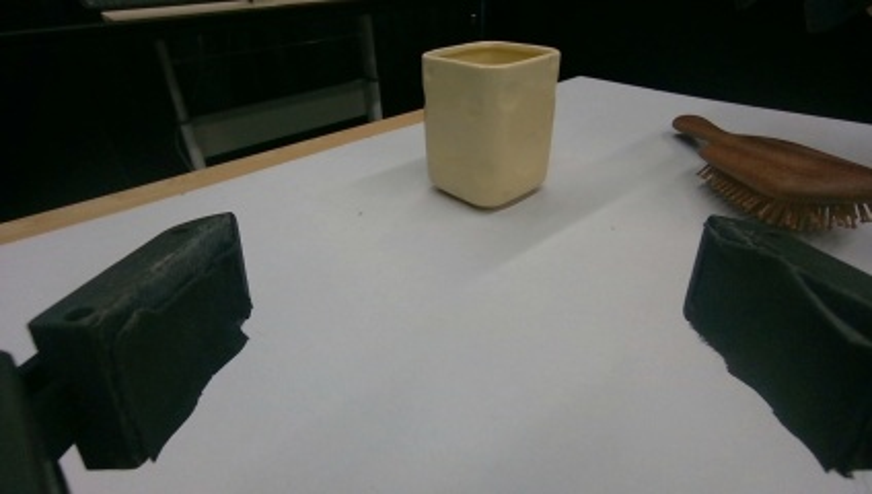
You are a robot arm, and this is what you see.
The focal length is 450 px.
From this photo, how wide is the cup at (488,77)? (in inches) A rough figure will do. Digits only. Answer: 4
